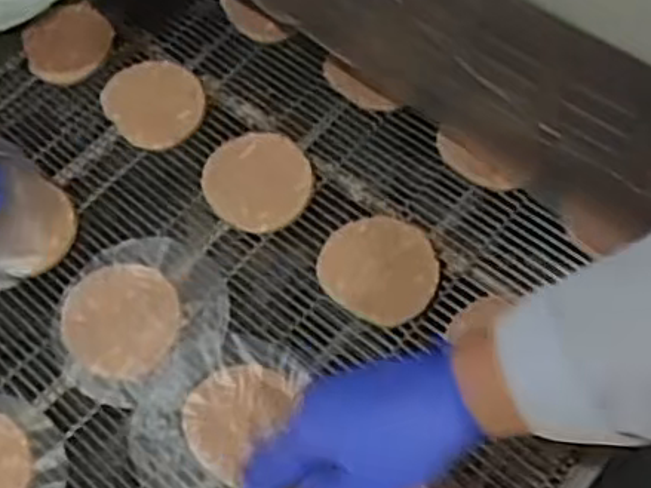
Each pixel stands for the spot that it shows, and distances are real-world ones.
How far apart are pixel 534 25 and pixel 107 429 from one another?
14.57 inches

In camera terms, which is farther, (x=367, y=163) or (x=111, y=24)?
(x=111, y=24)

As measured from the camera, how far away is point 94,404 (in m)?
0.598

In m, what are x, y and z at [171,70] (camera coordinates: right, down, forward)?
(-0.123, -0.139, 0.720)

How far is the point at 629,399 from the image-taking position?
0.397 metres

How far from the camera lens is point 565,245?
61.0 cm

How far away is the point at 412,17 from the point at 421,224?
154 millimetres

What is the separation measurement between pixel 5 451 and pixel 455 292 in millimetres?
315

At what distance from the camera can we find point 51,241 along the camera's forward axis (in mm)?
649

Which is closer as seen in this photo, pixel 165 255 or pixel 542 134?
pixel 542 134

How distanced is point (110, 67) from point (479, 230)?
348 millimetres

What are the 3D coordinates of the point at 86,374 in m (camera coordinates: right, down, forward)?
(-0.161, 0.089, 0.607)

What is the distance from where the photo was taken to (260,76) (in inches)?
28.35

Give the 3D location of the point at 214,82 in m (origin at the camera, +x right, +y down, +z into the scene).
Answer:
(-0.090, -0.131, 0.729)

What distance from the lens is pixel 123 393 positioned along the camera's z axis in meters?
0.597

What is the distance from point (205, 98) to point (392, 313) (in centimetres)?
24.1

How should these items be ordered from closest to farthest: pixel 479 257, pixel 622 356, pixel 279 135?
pixel 622 356 < pixel 479 257 < pixel 279 135

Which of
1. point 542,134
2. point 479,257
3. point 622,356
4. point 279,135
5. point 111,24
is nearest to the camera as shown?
point 622,356

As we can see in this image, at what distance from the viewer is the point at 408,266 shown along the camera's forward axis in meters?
0.606

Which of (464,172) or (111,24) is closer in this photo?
(464,172)

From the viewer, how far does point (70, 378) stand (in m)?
0.609

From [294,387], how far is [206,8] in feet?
1.158

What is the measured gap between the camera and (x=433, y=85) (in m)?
0.588
